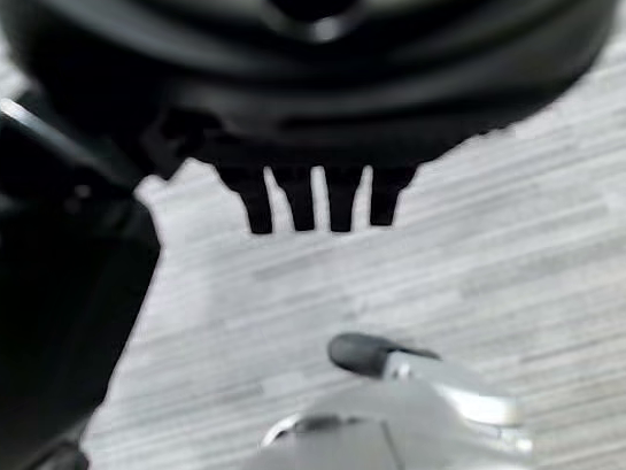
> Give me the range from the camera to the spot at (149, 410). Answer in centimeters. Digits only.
68.3
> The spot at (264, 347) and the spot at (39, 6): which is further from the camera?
spot at (264, 347)
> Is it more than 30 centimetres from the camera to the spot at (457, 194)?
yes
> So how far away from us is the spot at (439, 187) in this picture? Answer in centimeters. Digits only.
60.7
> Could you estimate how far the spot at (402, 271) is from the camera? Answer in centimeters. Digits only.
59.8
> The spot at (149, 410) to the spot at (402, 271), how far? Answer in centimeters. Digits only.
55.4
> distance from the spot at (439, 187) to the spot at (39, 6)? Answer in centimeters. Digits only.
62.0
